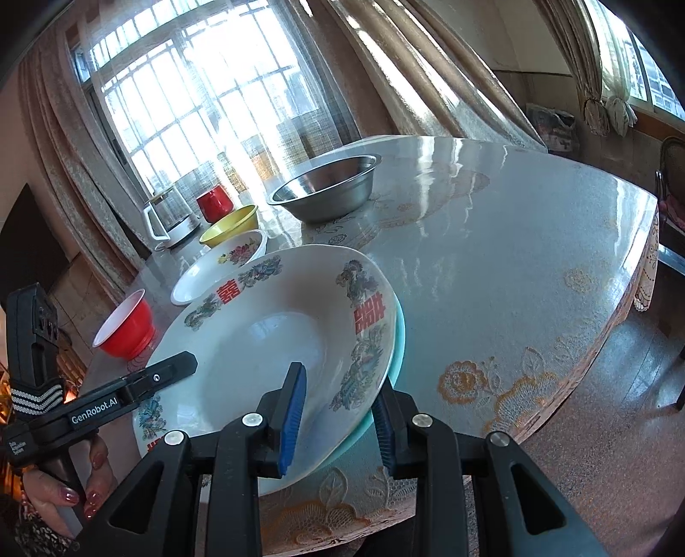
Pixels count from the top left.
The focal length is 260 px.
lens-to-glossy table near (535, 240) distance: 178 millimetres
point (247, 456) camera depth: 60 millimetres
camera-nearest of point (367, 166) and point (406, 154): point (367, 166)
